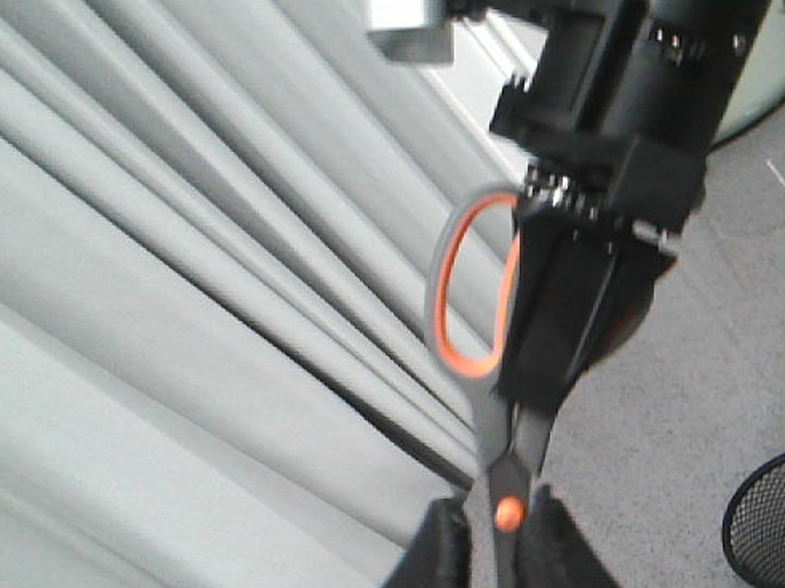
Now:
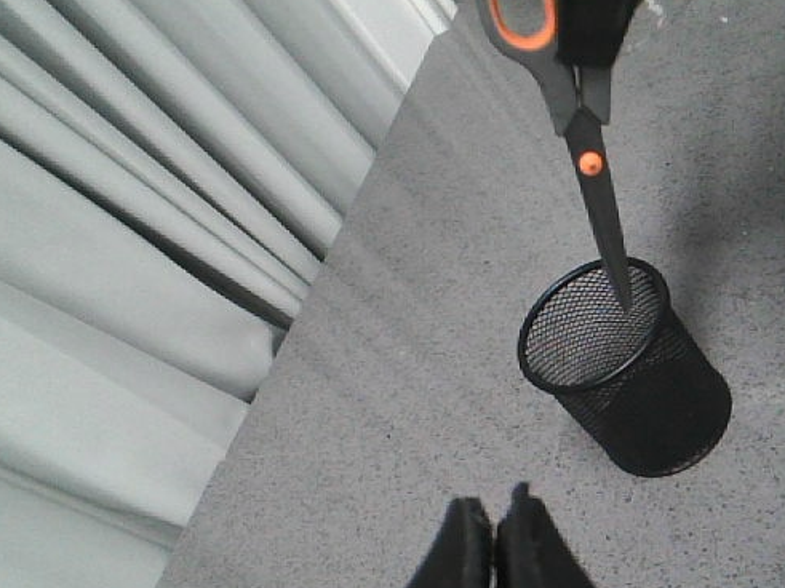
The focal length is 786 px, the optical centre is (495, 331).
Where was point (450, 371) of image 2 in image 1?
[636, 546]
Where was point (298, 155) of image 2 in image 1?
[481, 323]
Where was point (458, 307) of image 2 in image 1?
[642, 477]
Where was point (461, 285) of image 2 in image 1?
[644, 454]
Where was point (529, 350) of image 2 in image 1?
[735, 540]
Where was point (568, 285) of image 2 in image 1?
[772, 471]
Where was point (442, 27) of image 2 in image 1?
hidden
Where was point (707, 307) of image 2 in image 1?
out of view
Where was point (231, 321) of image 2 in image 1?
[418, 482]
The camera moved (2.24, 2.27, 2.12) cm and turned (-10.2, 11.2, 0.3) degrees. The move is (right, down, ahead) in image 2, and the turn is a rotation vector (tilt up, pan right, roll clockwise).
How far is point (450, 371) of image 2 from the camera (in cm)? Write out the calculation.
Match in image 1: (636, 546)
Lens distortion: small
Corrected for the turn = (636, 546) rotated by (10.2, -11.2, -0.3) degrees = (479, 398)
Disparity in x = 479 - 450 = 29 px
Pixels from centre = 479 - 495 = -16 px
Depth = (focal length * move right - pixels from centre * move ahead) / disparity = (786 * 2.24 - (-16) * 2.12) / 29 = (1760.64 - (-33.92)) / 29 = 1794.56 / 29 = 61.9 cm
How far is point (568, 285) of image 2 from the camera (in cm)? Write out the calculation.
Match in image 1: (772, 471)
Lens distortion: small
Corrected for the turn = (772, 471) rotated by (10.2, -11.2, -0.3) degrees = (606, 325)
Disparity in y = 325 - 285 = 40 px
Pixels from centre = 325 - 331 = -6 px
Depth = (focal length * move down - pixels from centre * move ahead) / disparity = (786 * 2.27 - (-6) * 2.12) / 40 = (1784.22 - (-12.72)) / 40 = 1796.94 / 40 = 44.9 cm
